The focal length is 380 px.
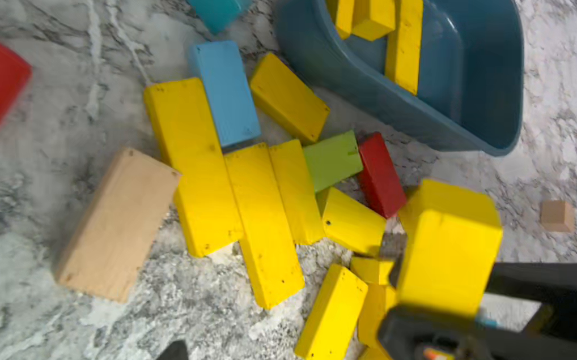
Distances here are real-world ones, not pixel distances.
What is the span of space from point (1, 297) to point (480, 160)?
1.295 ft

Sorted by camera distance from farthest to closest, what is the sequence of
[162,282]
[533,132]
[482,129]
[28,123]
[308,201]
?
[533,132], [482,129], [308,201], [162,282], [28,123]

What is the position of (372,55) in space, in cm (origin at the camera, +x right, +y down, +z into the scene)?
(7.0, -9.7, 30.2)

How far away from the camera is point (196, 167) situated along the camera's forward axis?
20.9 centimetres

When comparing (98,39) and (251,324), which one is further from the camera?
(251,324)

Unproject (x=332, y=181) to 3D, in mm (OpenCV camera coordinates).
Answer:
(32, 0, 261)

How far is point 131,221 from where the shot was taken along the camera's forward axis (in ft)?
0.581

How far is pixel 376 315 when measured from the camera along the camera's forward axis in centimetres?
27.0

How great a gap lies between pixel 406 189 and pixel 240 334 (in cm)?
17.2

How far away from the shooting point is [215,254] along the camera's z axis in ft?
0.751

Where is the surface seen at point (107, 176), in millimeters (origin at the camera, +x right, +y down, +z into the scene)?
(-78, -2, 174)

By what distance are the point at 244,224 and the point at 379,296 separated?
4.40 inches

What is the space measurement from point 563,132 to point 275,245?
0.514 metres

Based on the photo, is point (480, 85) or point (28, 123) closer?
point (28, 123)

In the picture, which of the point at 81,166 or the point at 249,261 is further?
the point at 249,261

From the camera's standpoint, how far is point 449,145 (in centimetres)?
31.0

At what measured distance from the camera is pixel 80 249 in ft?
0.544

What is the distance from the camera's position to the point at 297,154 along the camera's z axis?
22.9cm

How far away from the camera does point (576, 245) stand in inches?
20.63

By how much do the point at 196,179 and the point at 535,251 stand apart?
0.434 m

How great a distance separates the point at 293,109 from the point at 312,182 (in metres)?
0.047

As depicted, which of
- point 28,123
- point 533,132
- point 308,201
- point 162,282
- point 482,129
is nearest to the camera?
point 28,123

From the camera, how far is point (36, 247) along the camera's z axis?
0.598 feet
